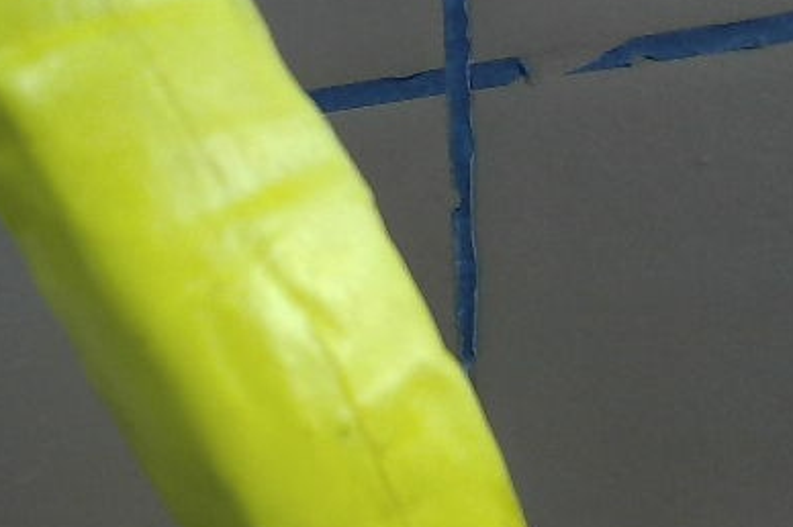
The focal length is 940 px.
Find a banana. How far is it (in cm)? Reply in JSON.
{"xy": [184, 205], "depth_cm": 10.9}
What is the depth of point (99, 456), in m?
0.392
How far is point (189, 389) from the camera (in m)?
0.107
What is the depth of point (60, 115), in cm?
10.6
